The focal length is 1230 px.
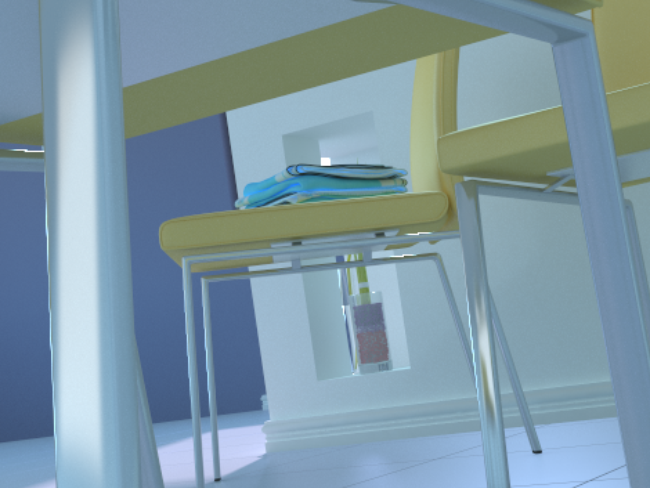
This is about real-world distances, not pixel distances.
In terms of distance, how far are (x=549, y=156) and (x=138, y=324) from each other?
455cm

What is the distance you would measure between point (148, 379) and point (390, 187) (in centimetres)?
399

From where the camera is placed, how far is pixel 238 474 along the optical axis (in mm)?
2025

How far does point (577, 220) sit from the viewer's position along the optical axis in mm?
2098

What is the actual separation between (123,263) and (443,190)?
1.43 meters

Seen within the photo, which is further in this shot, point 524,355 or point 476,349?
point 524,355

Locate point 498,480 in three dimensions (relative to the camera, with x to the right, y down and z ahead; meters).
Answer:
(0.18, 0.24, 1.22)

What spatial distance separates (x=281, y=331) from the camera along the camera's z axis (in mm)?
2455

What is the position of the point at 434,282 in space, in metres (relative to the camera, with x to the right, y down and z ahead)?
(0.20, 0.07, 2.26)

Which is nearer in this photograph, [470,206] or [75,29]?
[75,29]

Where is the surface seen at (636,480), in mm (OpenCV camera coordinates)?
(174, 132, 668)

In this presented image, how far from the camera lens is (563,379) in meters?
2.11

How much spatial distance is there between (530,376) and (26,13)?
172 centimetres

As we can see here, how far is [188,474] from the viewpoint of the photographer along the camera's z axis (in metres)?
2.19

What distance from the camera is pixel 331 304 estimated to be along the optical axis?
249 centimetres

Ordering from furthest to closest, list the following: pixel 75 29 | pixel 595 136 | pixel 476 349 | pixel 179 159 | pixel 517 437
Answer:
pixel 179 159, pixel 517 437, pixel 476 349, pixel 595 136, pixel 75 29

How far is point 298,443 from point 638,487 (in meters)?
1.78

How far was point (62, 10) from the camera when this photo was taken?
1.14 ft

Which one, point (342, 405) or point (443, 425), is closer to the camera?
point (443, 425)

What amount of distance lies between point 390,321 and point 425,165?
0.88 meters

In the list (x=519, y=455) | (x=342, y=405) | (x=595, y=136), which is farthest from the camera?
(x=342, y=405)

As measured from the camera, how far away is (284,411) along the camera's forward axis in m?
2.45

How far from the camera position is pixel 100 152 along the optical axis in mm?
331
